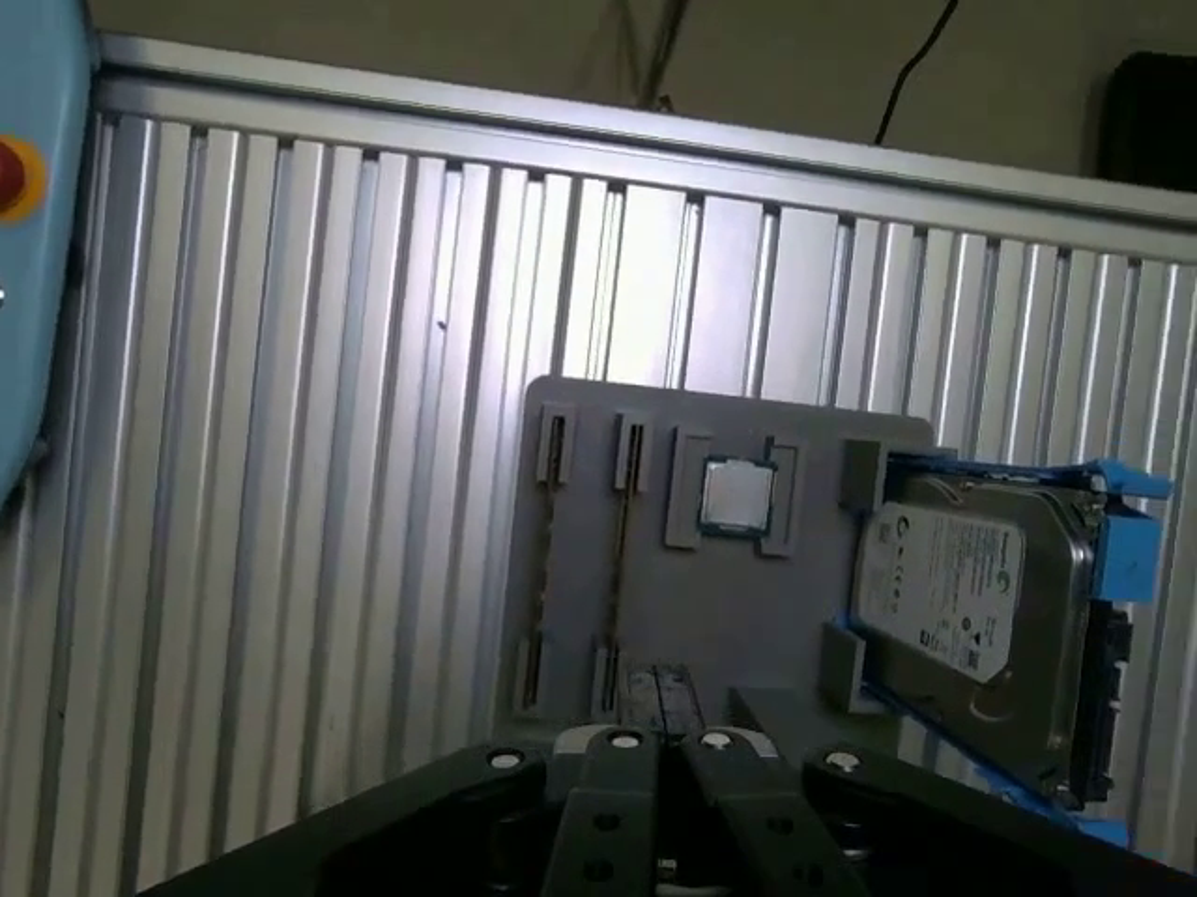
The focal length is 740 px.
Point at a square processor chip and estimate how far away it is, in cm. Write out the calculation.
Location: (734, 496)
Edge pixels: (731, 531), (741, 460)
Apparent size = sqrt((741 - 731)**2 + (531 - 460)**2) = 72 px
True size ~ 3.4 cm
Depth = focal length * true size / apparent size = 740 * 3.4 / 72 = 34.9 cm
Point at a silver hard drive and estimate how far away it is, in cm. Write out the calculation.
Location: (964, 587)
Edge pixels: (970, 754), (980, 479)
Apparent size = sqrt((980 - 970)**2 + (754 - 479)**2) = 275 px
True size ~ 10.0 cm
Depth = focal length * true size / apparent size = 740 * 10.0 / 275 = 26.9 cm
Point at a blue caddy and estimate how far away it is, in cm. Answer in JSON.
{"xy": [1126, 557], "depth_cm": 22.0}
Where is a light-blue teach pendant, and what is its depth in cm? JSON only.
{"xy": [28, 243], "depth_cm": 30.6}
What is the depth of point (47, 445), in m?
0.344
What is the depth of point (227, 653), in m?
0.355
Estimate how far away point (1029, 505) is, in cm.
24.9
